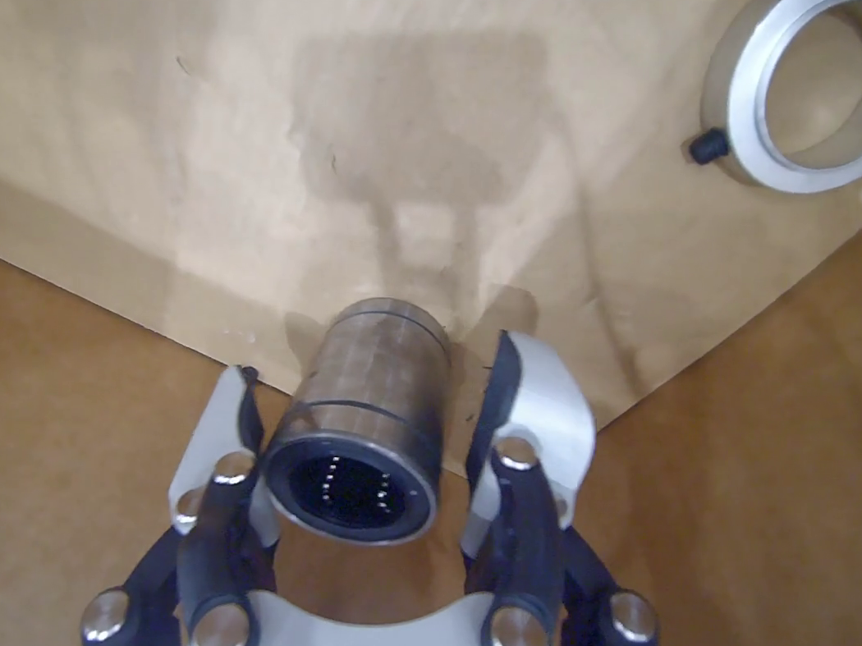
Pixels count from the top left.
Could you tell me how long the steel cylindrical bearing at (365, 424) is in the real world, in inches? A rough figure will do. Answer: approx. 3in
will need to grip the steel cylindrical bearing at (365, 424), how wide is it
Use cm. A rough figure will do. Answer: approx. 4cm
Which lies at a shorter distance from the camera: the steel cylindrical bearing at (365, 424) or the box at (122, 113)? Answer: the steel cylindrical bearing
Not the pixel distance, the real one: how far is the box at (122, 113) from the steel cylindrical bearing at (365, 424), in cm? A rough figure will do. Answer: approx. 12cm
